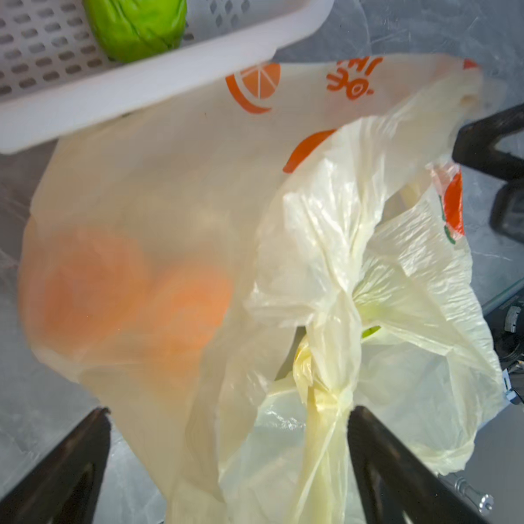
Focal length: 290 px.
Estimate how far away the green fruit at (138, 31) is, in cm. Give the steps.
Actual size ~ 5.8 cm
Edges: (93, 31), (184, 31)
Size in pixels = 184 - 93 = 91 px
Depth = focal length * actual size / size in pixels = 290 * 5.8 / 91 = 18.5 cm
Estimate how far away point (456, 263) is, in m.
0.181
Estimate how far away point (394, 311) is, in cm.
17.9
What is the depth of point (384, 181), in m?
0.113
